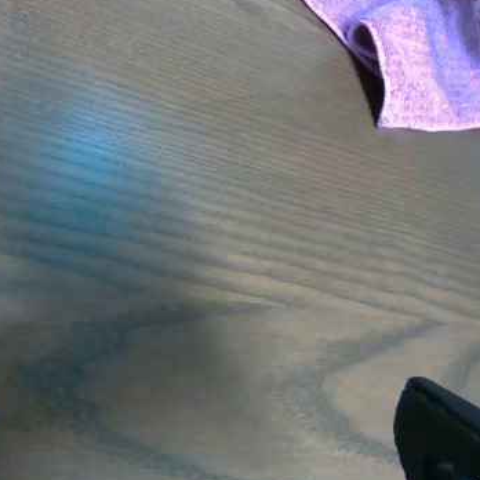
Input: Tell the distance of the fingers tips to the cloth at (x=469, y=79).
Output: The cloth is 36.1cm away.
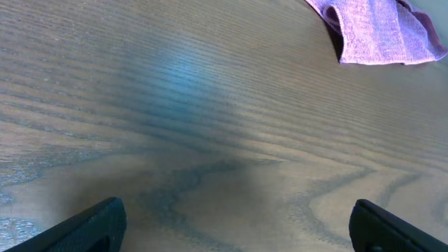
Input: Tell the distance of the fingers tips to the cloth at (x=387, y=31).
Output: The cloth is 35.8cm away.
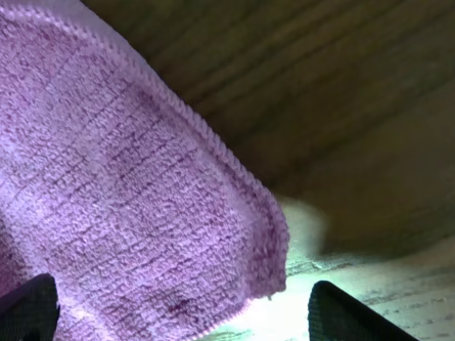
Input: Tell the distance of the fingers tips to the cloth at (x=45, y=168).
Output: The cloth at (x=45, y=168) is 7.4cm away.
